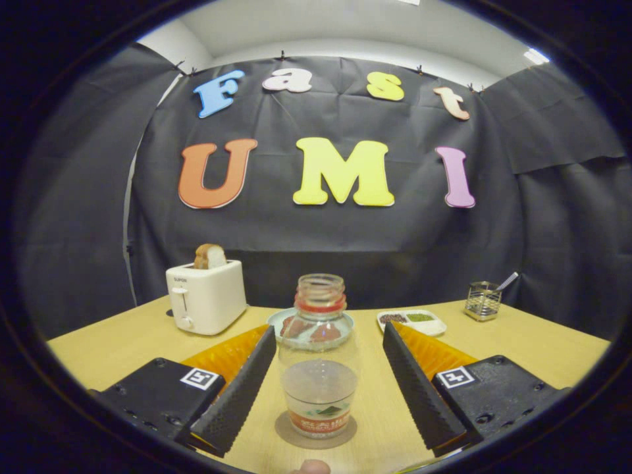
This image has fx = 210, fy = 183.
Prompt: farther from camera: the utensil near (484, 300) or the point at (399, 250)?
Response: the point at (399, 250)

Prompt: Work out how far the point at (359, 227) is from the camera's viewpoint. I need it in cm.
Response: approx. 69.4 cm

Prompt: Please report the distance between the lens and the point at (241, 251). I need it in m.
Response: approx. 0.697 m

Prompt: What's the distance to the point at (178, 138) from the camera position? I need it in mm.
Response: approx. 718 mm

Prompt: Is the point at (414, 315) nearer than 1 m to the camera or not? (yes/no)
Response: yes

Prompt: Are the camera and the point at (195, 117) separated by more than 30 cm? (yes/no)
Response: yes

